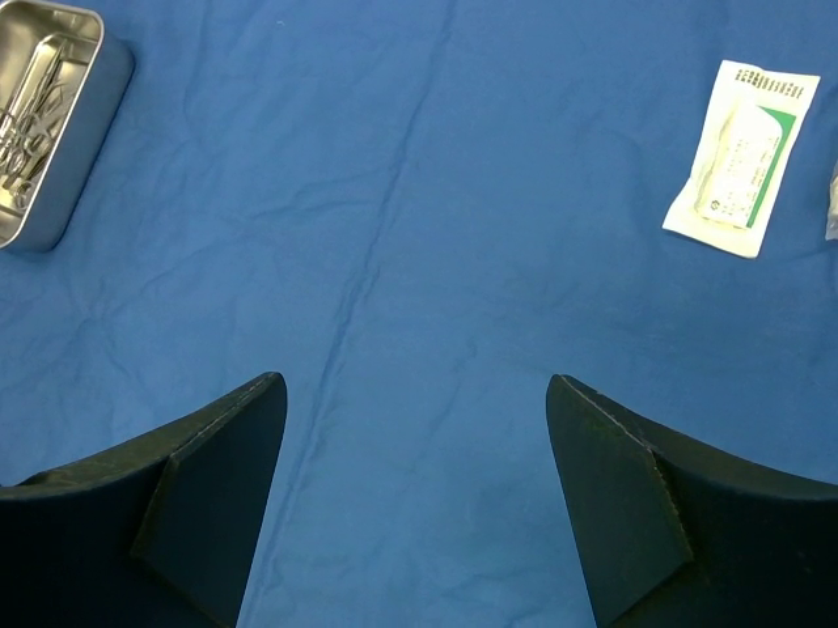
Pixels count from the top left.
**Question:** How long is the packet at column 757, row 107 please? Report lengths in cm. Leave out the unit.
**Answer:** 12.5

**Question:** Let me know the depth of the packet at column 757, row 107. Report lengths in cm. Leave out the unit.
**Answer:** 33.8

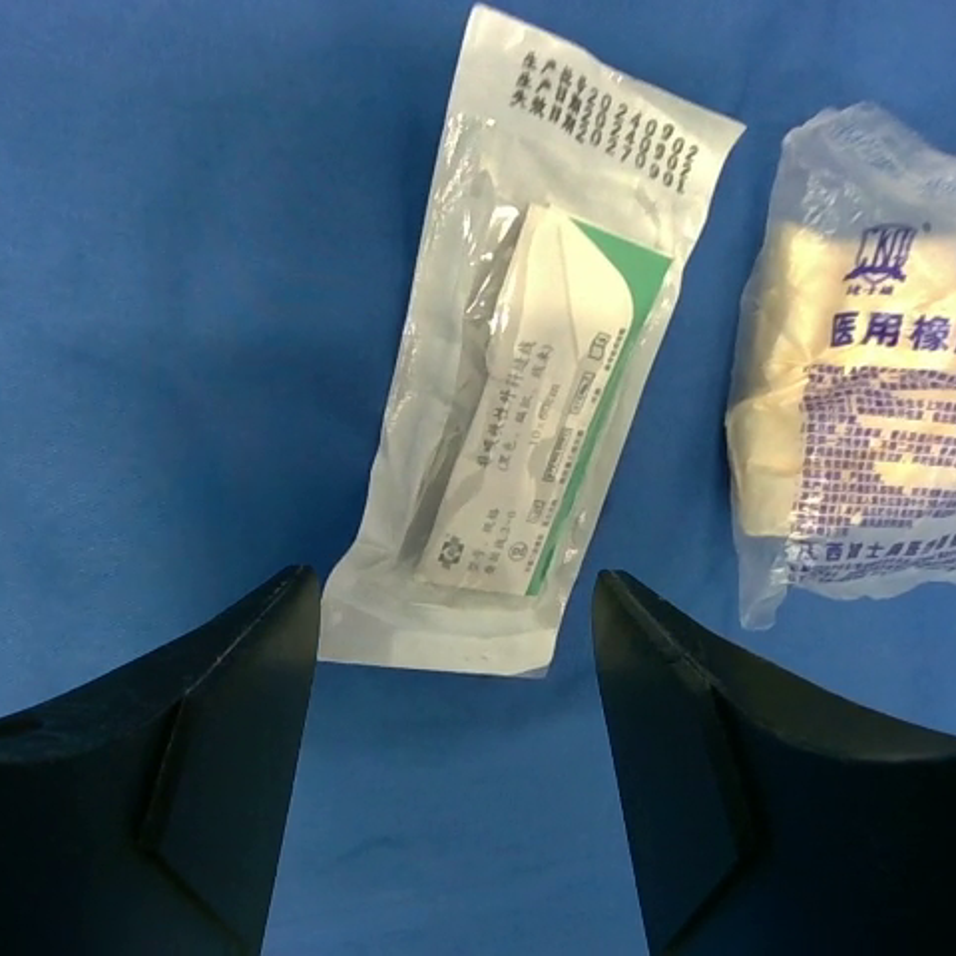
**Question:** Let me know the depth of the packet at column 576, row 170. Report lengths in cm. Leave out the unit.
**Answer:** 15.1

